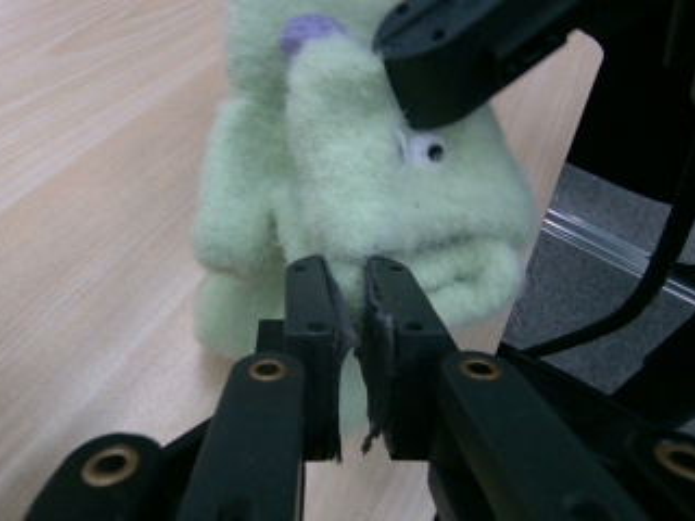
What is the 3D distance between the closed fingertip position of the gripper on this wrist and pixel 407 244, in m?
0.018

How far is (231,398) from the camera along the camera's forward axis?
6.0cm

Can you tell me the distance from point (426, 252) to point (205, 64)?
0.642 feet

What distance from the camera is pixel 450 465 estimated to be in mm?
71

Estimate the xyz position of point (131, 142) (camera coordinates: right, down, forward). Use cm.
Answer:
(-9.9, -5.4, 20.8)

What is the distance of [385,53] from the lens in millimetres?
104

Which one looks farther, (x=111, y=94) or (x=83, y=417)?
(x=111, y=94)

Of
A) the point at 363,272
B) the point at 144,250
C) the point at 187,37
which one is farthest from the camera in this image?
the point at 187,37

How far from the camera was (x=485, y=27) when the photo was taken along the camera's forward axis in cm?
9.9

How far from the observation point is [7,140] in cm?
19.2

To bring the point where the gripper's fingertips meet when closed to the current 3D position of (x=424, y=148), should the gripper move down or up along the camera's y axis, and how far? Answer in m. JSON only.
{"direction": "up", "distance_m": 0.034}

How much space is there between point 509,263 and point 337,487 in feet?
0.281

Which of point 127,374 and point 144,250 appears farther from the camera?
point 144,250

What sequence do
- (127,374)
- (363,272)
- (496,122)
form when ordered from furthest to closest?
(127,374) > (496,122) > (363,272)

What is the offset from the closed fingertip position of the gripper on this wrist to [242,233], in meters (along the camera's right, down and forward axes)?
(-0.028, -0.015, 0.011)

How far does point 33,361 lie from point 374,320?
0.408 feet

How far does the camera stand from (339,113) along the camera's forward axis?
0.354ft

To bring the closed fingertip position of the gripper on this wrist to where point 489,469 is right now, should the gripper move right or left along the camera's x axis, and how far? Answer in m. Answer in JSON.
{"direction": "right", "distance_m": 0.016}

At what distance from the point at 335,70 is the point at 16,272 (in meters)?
0.137

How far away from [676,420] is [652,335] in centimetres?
79.4

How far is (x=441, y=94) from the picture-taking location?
10.6 cm

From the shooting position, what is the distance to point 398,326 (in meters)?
0.075

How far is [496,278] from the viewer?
0.403 feet

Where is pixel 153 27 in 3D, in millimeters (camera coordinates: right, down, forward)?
(-112, -134, 261)

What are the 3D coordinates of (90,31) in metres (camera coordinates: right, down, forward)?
(-0.142, -0.127, 0.247)

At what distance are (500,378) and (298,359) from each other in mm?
29

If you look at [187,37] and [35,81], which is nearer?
[35,81]
